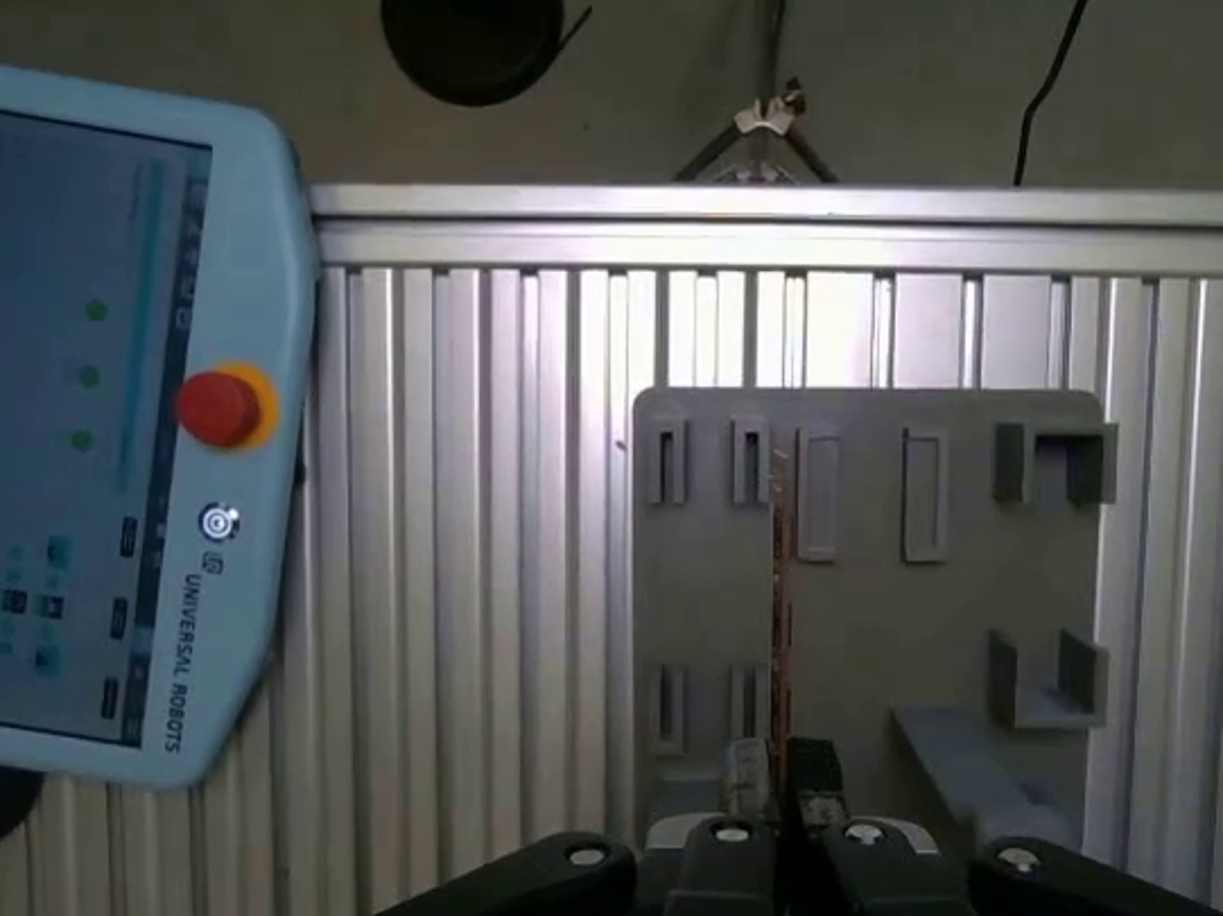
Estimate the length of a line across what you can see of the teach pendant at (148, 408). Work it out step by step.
Physical span ≈ 29.3 cm
Opposite edges: (148, 91), (148, 788)
Span in pixels = 788 − 91 = 697 px
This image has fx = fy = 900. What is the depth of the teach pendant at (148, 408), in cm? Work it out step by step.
Depth = focal length × physical span / span in pixels = 900 × 29.3 / 697 = 37.8 cm
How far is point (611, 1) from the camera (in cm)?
117.6
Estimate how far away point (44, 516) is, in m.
0.378
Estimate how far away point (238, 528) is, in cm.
37.3
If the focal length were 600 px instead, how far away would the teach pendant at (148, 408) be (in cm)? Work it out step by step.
Depth = focal length × physical span / span in pixels = 600 × 29.3 / 697 = 25.2 cm
